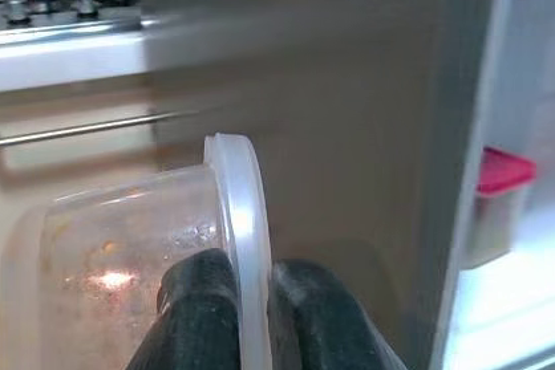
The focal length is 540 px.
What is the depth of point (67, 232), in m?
0.13
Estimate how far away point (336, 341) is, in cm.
6.7
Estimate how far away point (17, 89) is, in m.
0.56
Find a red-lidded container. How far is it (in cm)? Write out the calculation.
Position in the image: (506, 174)
Edge pixels: (493, 259), (511, 153)
Span in the image = √((511 − 493)² + (259 − 153)²) = 108 px
Actual span ≈ 7.7 cm
Distance from the camera = focal length × actual span / span in the image = 540 × 7.7 / 108 = 38.5 cm
